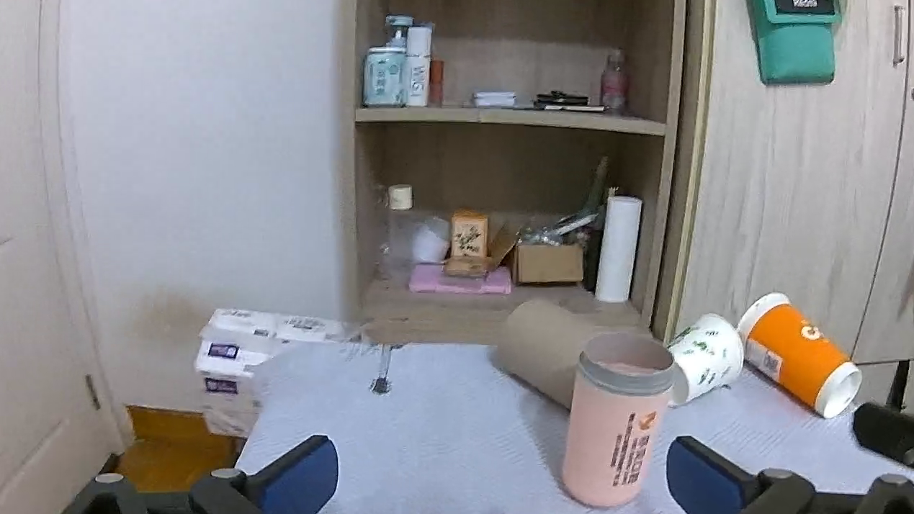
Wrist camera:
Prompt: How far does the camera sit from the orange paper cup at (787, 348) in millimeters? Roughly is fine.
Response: The distance from the camera to the orange paper cup at (787, 348) is 489 millimetres.

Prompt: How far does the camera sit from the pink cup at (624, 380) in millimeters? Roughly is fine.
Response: The distance from the camera to the pink cup at (624, 380) is 304 millimetres.

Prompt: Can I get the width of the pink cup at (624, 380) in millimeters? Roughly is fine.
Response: The pink cup at (624, 380) measures 57 millimetres across.

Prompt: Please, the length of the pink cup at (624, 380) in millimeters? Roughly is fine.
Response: The estimated length of the pink cup at (624, 380) is 118 millimetres.

